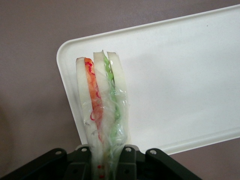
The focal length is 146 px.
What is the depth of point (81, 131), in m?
0.289
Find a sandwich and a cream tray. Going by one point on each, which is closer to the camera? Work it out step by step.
Sandwich: pixel (103, 101), depth ~ 13.1 cm
Cream tray: pixel (180, 71), depth ~ 28.6 cm
Depths: 13.1 < 28.6
Answer: sandwich
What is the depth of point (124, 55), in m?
0.270
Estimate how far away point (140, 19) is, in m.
0.261
